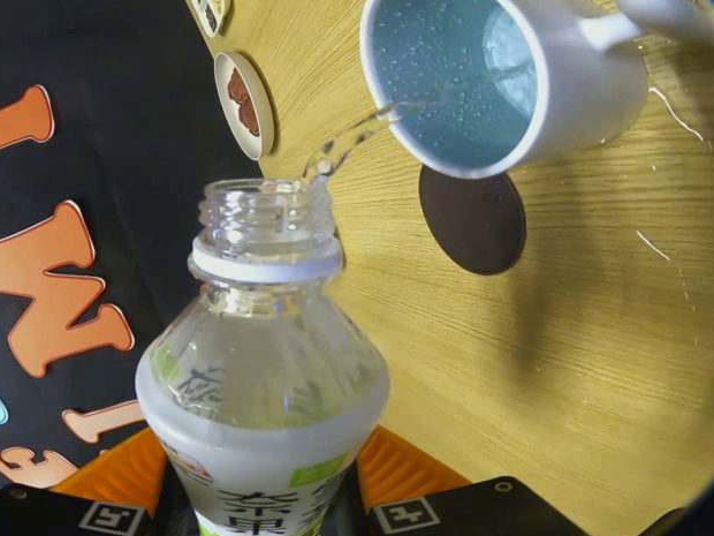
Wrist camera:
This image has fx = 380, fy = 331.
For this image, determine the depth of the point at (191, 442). 67 mm.
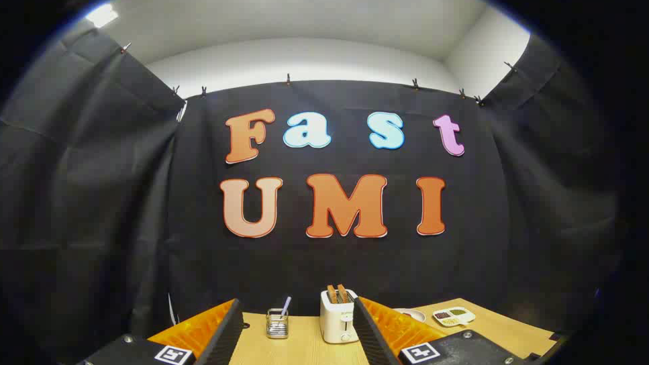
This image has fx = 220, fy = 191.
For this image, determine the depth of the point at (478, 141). 1143 mm.
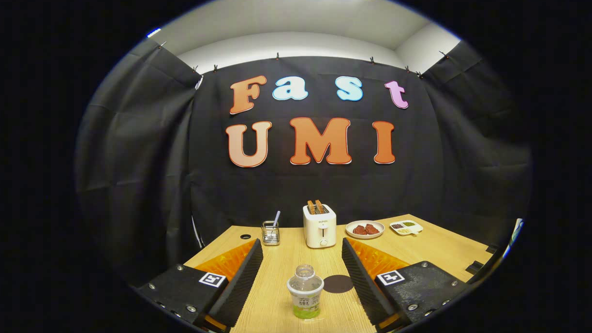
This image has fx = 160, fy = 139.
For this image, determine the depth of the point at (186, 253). 641 mm.
